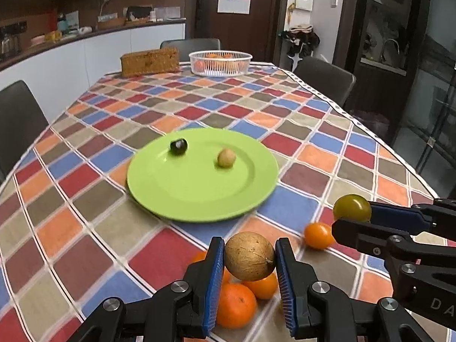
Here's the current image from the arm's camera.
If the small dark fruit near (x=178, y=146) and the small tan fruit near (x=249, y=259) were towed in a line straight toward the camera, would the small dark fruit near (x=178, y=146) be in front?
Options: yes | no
no

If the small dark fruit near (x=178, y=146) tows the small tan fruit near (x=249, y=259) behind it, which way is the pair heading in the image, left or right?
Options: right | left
left

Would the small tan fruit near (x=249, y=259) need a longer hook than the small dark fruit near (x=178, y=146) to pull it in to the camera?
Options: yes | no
no

